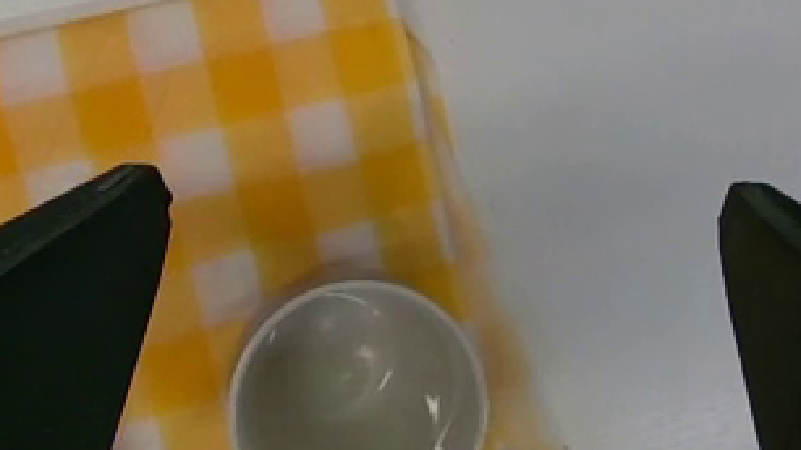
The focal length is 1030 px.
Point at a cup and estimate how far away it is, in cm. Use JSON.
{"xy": [359, 409], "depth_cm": 39.0}
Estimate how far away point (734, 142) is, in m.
0.471
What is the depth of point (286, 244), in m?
0.410
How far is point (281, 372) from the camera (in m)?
0.378
